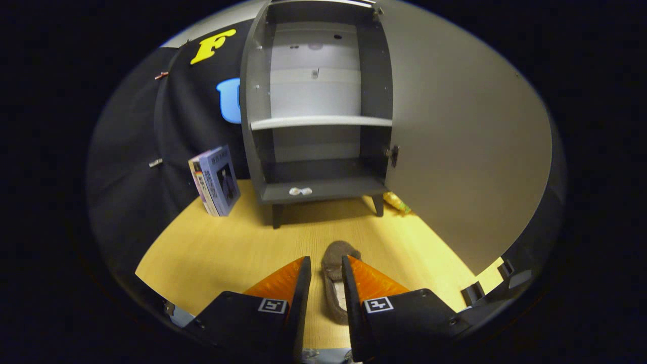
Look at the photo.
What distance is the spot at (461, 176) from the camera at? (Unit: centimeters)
~18.8cm
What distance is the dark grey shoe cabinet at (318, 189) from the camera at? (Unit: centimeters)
~41.6cm
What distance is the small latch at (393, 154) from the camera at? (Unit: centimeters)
~37.2cm
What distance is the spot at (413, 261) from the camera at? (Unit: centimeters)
~32.7cm
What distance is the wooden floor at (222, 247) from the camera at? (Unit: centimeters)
~35.7cm
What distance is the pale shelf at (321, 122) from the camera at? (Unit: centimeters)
~31.0cm
